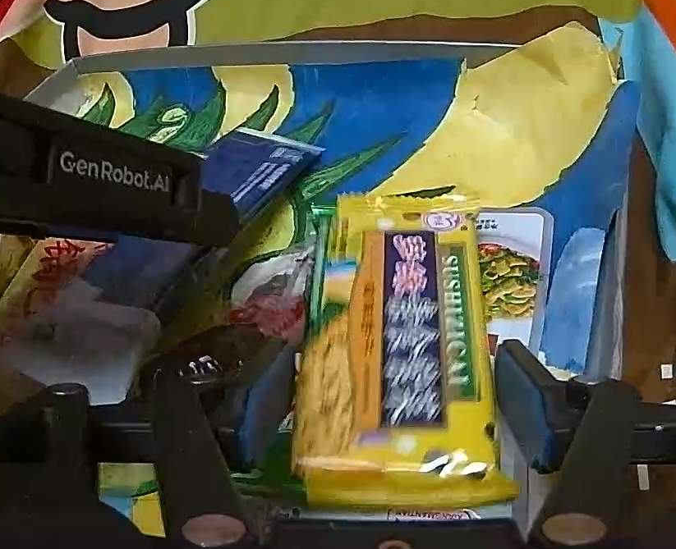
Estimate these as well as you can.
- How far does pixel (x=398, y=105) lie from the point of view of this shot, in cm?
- Depth: 29.9 centimetres.
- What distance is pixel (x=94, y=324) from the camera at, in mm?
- Approximately 188 millimetres.
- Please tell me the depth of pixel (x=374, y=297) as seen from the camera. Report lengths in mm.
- Around 150 millimetres.
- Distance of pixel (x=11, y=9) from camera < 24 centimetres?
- No
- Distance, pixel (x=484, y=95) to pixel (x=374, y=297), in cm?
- It's about 16.6 centimetres.
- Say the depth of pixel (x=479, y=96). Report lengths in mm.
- The camera is 278 millimetres from pixel (x=479, y=96).
